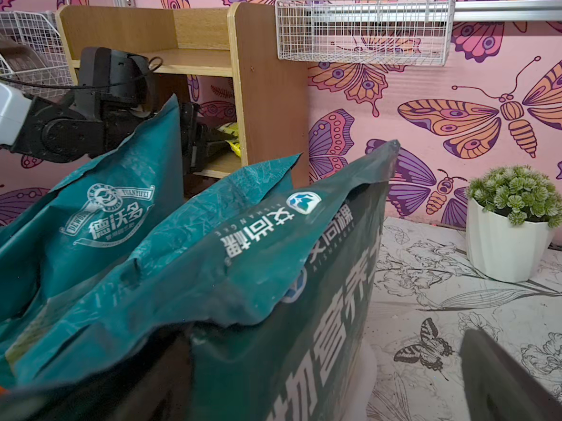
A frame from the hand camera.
Input: Which way must you shift to be aligned with the bag at pixel (43, 260): left or right?
Output: Left
Input: How much farther forward along the tool axis is the bag at pixel (43, 260) than the fingertips? A rough figure will do. Write numbers in words.
Output: One hundred ten millimetres
